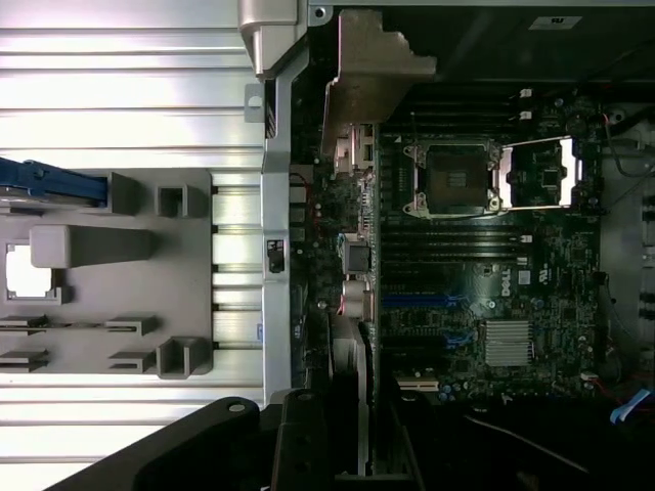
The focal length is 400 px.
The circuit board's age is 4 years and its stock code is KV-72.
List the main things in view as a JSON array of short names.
["circuit board", "metal computer case", "grey holder", "blue object in the holder", "shiny square piece", "finned heatsink", "black gripper"]
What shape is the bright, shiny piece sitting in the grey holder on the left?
It is roughly square.
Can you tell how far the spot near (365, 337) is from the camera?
Roughly 0.142 m
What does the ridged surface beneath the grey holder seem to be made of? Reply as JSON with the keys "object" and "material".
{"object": "ridged surface", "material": "metal"}
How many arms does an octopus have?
Eight arms
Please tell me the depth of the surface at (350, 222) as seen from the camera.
Roughly 0.389 m
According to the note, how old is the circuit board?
4 years
